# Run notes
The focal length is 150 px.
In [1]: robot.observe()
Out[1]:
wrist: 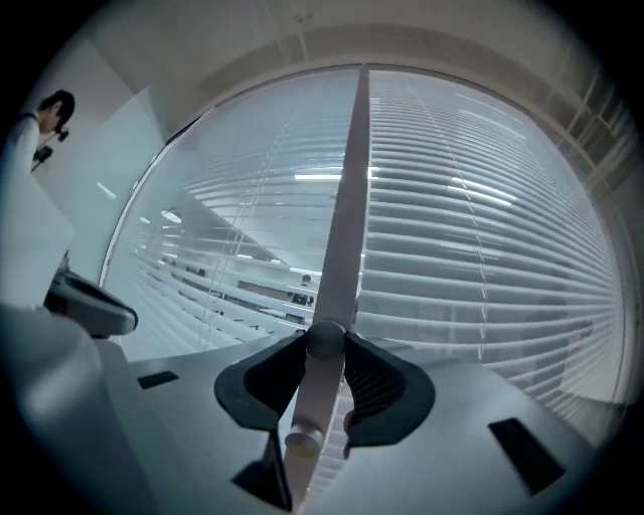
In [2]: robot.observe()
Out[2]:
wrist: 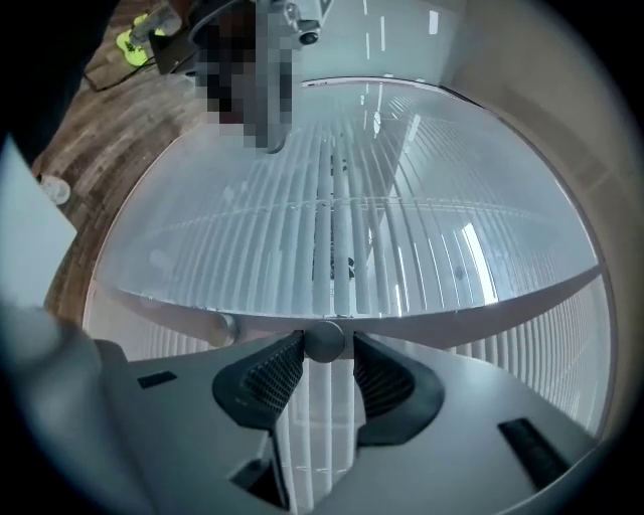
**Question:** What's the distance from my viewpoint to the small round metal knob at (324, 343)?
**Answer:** 10.9 centimetres

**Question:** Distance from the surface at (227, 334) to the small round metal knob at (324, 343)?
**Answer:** 8.8 centimetres

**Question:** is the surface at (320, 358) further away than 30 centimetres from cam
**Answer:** no

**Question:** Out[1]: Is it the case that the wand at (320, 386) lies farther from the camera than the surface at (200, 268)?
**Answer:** no

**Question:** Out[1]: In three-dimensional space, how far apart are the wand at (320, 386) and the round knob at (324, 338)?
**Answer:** 4.6 centimetres

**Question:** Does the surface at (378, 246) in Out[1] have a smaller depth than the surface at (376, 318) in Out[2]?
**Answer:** no

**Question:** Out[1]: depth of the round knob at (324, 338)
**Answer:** 10.9 centimetres

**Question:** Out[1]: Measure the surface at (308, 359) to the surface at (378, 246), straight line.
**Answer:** 11.7 centimetres

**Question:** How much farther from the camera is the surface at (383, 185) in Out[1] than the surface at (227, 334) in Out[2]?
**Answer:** 4.3 centimetres

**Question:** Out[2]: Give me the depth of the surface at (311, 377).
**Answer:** 11.2 centimetres

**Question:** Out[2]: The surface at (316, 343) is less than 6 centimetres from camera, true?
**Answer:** no

